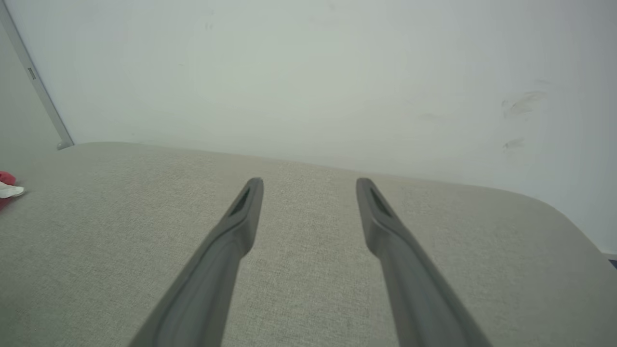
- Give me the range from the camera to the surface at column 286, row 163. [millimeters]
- 491 millimeters.
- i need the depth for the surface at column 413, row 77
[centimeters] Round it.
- 53 centimeters.
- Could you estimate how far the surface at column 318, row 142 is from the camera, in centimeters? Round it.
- 67 centimeters.
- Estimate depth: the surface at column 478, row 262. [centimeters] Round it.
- 28 centimeters.
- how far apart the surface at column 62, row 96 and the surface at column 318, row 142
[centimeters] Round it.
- 94 centimeters.
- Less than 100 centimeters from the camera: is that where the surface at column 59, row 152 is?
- Yes.
